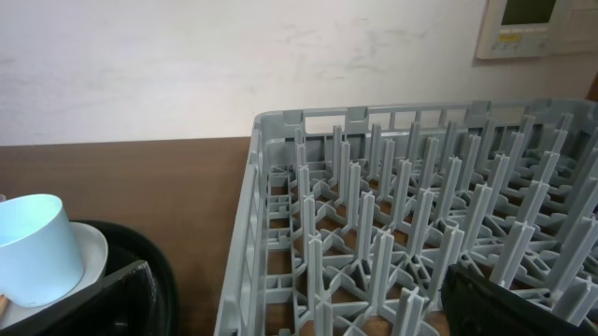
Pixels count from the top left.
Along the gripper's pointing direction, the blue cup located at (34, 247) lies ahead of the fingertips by 12.3cm.
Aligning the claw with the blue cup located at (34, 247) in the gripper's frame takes 21.6cm left and 9.2cm down.
